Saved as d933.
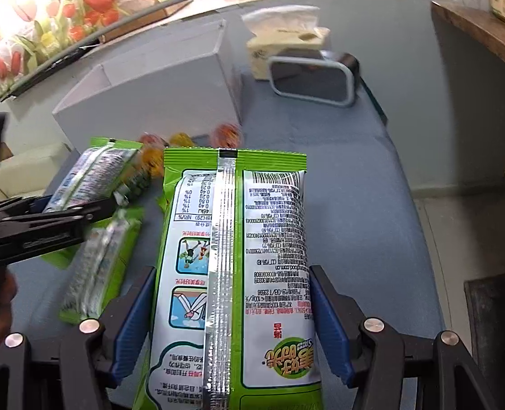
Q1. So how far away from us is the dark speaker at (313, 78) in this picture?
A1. about 35.9 cm

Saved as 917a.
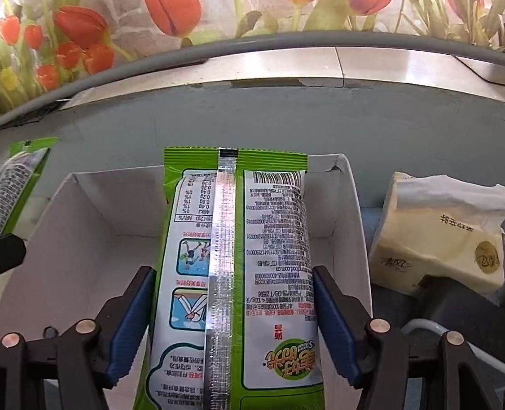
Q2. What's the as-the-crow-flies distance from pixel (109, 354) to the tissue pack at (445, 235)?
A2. about 24.0 cm

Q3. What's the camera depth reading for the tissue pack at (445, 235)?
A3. about 19.0 cm

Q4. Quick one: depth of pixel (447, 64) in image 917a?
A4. about 30.6 cm

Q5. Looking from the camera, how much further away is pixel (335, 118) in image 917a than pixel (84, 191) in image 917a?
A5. about 5.1 cm

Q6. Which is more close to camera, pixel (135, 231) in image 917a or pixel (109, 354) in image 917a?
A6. pixel (109, 354) in image 917a

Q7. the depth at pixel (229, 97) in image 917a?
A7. about 33.9 cm

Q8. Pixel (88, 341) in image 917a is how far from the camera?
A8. about 6.4 cm

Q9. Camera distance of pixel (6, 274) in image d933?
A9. about 14.5 cm

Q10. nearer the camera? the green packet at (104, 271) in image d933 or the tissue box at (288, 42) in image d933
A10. the green packet

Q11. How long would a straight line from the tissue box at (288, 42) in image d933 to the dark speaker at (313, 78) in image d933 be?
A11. about 9.0 cm

